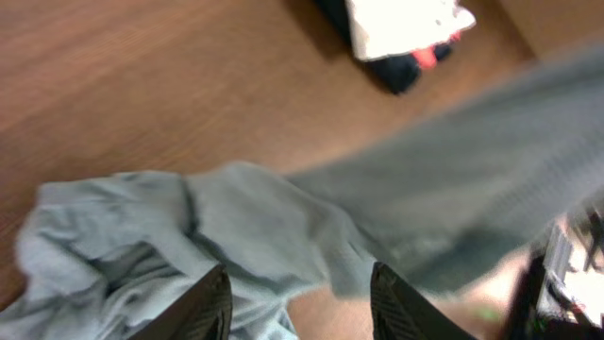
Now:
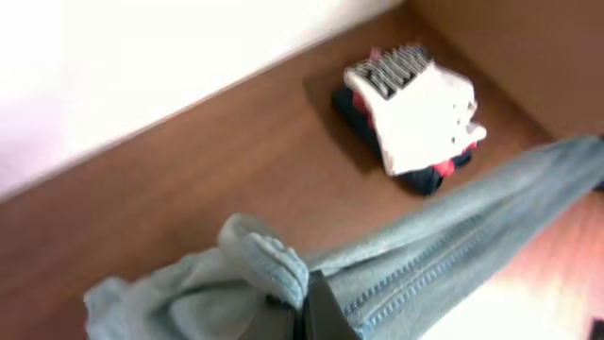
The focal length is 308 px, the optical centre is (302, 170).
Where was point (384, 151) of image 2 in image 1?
[355, 24]
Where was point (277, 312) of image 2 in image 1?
on the gripper
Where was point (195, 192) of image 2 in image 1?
[77, 59]
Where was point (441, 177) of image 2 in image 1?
[419, 70]
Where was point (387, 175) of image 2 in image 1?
[357, 60]
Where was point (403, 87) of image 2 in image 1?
out of view
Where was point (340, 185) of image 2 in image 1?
[296, 70]
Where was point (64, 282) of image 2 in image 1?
out of view
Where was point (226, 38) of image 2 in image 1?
out of view
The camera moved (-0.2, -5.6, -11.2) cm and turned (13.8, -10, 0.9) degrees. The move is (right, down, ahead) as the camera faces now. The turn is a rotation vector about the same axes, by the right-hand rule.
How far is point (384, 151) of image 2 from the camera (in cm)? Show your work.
In image 1: (355, 24)
Lens distortion: small
With the camera's turn undone = (355, 24) rotated by (-13.8, 10, -0.9) degrees = (404, 102)
Shift in y = 102 - 151 = -49 px
Pixels from centre = 102 - 170 = -68 px
Depth = (focal length * move down - pixels from centre * move ahead) / shift = (308 * (-5.6) - (-68) * (-11.2)) / (-49) = (-1724.8 - 761.6) / (-49) = -2486.4 / (-49) = 50.7 cm
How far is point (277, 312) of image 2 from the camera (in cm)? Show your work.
In image 1: it moves with the camera, so can't triangulate
Estimated depth ≈ 6.5 cm
